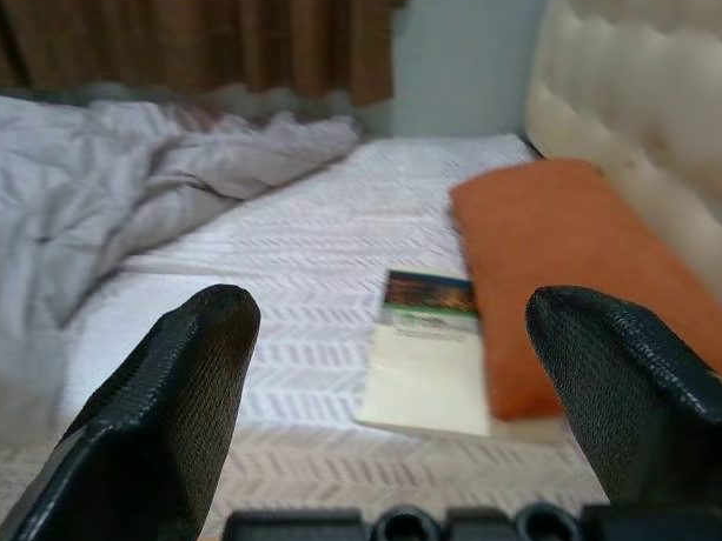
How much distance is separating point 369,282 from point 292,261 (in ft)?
0.432

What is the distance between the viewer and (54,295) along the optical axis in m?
0.580

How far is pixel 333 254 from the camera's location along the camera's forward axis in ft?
2.484

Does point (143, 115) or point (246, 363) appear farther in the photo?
point (143, 115)

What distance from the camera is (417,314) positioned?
619mm

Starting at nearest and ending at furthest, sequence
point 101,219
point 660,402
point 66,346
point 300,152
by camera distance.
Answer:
point 660,402
point 66,346
point 101,219
point 300,152

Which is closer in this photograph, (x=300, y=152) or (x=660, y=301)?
(x=660, y=301)

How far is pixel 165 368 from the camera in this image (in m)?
0.067

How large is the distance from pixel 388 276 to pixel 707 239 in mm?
386

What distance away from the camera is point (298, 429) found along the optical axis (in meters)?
0.495

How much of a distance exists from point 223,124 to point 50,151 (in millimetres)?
393

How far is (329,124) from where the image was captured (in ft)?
3.933

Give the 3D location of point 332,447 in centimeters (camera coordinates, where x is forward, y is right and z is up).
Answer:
(49.5, -2.9, -18.4)

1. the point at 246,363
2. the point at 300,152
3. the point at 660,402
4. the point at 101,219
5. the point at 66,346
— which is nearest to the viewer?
the point at 660,402

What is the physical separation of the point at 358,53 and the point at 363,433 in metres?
0.884

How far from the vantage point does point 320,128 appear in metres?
1.179

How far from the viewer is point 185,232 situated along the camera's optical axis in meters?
0.810

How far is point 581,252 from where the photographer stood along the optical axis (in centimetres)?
52.6

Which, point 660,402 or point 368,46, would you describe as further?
point 368,46

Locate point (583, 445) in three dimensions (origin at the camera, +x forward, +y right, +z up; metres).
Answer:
(0.084, 0.039, -0.031)

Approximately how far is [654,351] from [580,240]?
523 mm

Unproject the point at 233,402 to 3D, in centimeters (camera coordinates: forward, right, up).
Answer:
(8.8, -2.3, -2.4)

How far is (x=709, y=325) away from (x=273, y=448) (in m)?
0.441
